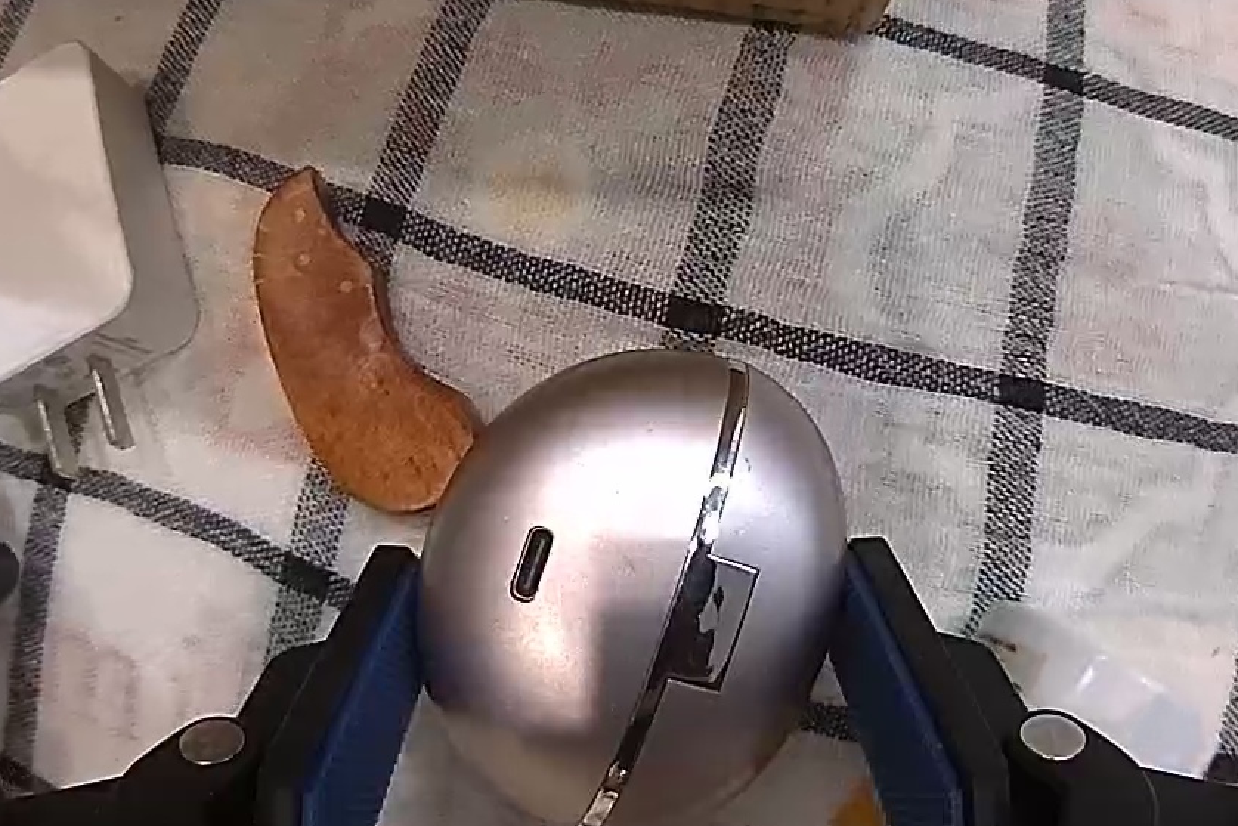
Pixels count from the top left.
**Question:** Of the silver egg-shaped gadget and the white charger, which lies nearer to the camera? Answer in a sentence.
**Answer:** Looking at the silver egg-shaped gadget and the white charger, what sits nearer the lens is the silver egg-shaped gadget.

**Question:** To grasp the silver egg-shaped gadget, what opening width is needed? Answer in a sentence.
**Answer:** From the image, the width of the silver egg-shaped gadget is estimated at 49 millimetres.

